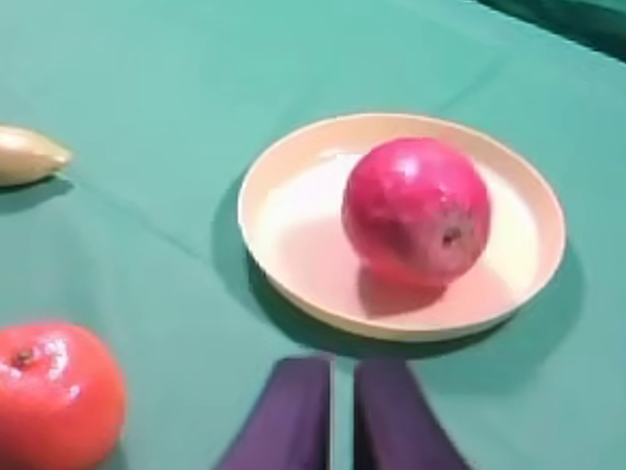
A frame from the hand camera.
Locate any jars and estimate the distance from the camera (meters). I can't spot any jars.
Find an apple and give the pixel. x=416, y=213
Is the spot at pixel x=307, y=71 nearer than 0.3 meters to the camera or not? No.
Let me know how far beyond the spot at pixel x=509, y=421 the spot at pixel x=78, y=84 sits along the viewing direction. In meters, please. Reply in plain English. The spot at pixel x=78, y=84 sits deeper in the scene than the spot at pixel x=509, y=421, by 0.194 meters.
